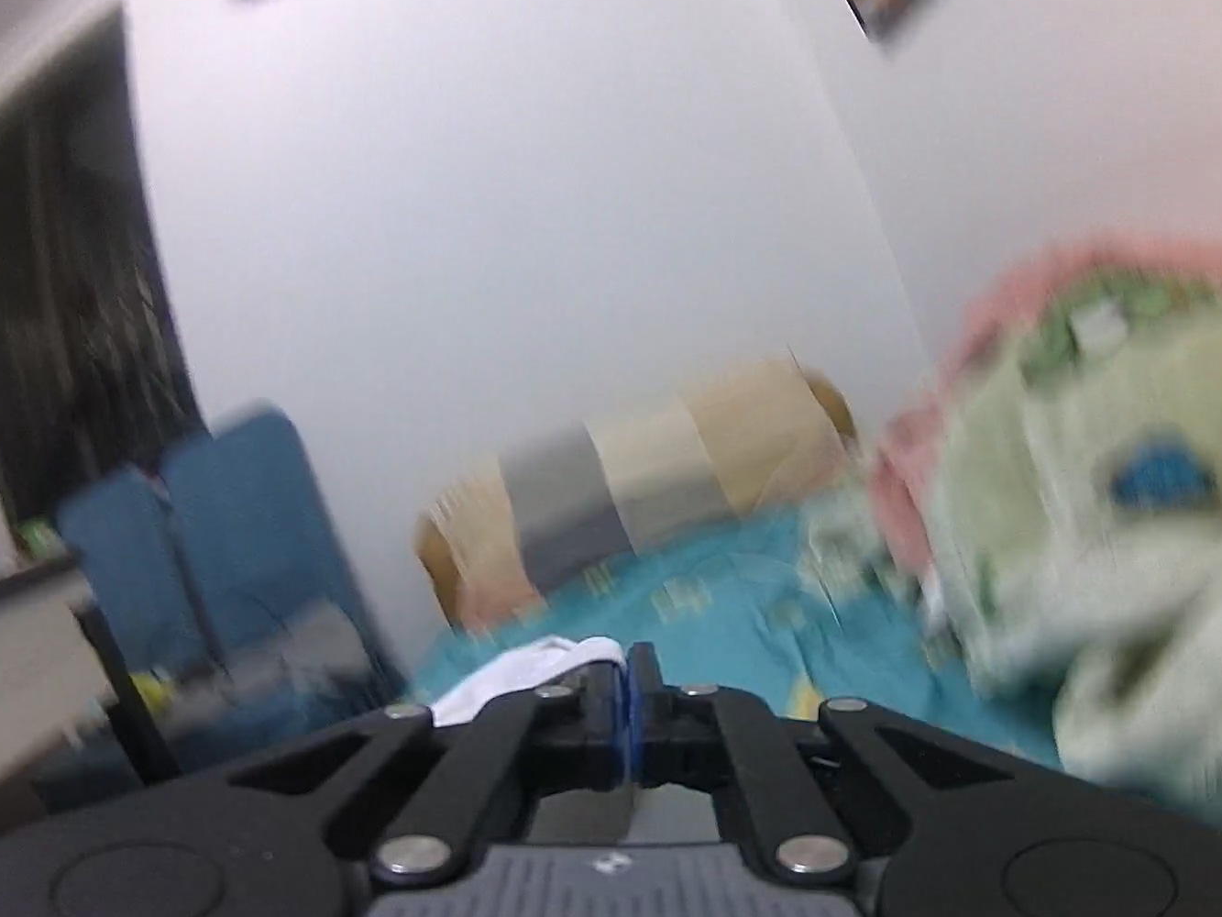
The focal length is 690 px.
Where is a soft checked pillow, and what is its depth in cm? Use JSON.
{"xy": [606, 488], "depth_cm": 111.5}
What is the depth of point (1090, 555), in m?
0.28
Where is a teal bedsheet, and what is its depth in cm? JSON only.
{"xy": [729, 608], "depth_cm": 78.7}
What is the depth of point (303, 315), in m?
1.31
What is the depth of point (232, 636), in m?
1.30
